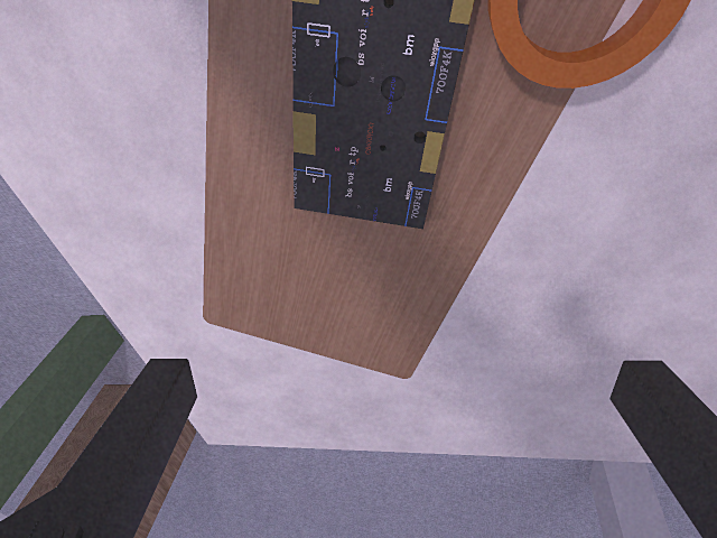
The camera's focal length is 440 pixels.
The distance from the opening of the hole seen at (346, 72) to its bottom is 0.2 in.
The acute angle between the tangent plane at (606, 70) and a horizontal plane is 0°.
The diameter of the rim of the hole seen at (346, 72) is 0.8 in.
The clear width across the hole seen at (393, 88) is 0.7 in.
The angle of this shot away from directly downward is 41°.
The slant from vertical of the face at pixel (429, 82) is 90°.
